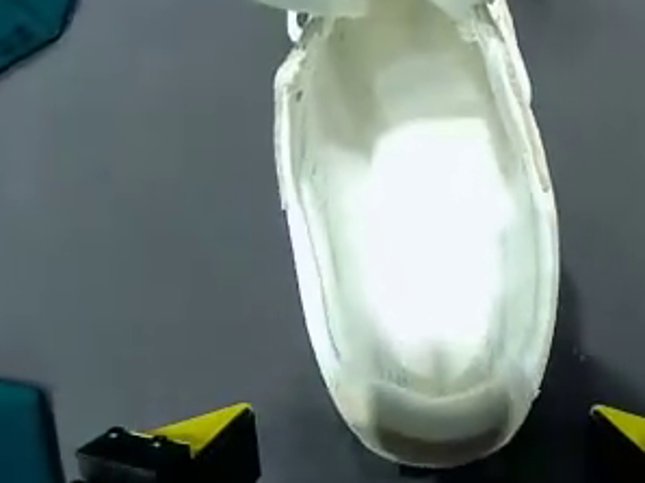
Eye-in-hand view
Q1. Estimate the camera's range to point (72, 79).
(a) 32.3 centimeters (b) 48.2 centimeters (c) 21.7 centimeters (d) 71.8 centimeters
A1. (a) 32.3 centimeters

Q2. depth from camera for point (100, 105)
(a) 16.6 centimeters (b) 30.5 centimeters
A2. (b) 30.5 centimeters

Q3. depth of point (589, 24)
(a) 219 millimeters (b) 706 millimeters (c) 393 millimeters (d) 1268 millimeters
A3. (a) 219 millimeters

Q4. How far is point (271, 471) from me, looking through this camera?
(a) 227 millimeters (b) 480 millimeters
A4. (a) 227 millimeters

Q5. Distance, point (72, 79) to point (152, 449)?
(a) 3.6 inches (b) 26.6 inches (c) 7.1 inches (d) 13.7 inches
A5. (d) 13.7 inches

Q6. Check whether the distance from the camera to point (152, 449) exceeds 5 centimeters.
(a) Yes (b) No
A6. (a) Yes

